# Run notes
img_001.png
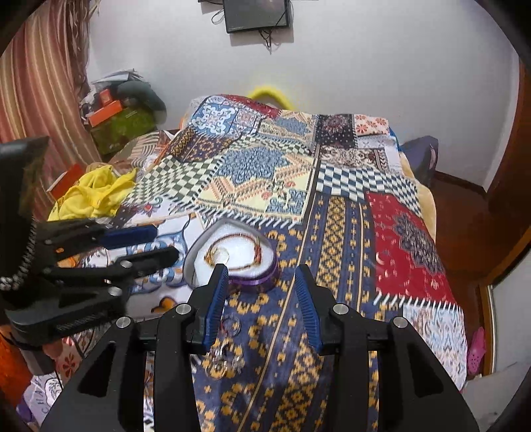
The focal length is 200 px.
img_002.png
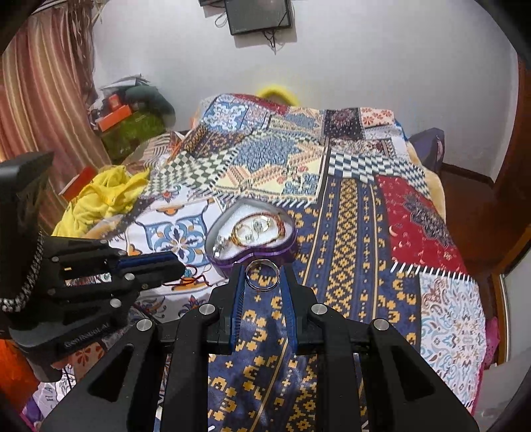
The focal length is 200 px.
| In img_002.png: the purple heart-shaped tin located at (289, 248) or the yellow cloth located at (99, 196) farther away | the yellow cloth |
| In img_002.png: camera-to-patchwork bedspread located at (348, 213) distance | 9.7 inches |
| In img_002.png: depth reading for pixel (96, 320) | 3.0 inches |
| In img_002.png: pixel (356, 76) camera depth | 38.3 inches |
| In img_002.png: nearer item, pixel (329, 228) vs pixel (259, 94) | pixel (329, 228) |
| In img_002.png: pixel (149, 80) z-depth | 51.8 inches |
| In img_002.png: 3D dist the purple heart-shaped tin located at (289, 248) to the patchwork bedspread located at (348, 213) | 4.0 inches |
